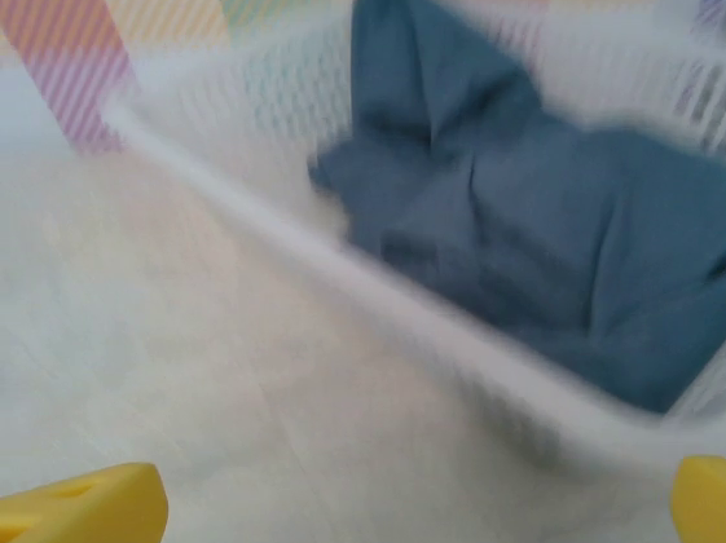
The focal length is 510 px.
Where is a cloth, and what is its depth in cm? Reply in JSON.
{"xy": [599, 244], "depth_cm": 24.6}
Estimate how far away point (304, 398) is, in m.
0.26
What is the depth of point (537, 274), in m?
0.26
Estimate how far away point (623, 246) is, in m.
0.24
